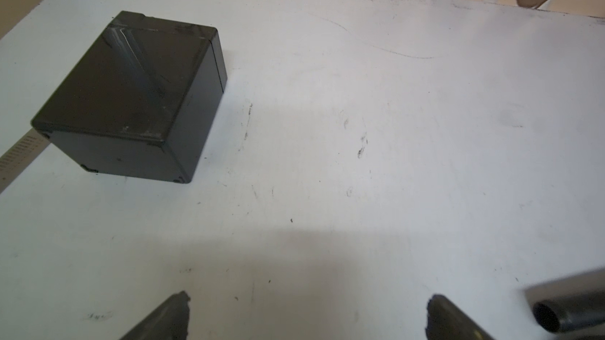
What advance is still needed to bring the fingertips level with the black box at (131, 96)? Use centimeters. Looks like 8.3 centimeters.
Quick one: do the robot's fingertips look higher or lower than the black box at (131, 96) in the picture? In the picture, the robot's fingertips appear lower than the black box at (131, 96).
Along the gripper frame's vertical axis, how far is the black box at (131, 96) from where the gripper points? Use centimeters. The gripper should go 6.0 centimeters up.
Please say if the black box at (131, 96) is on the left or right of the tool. For the black box at (131, 96), it's left.
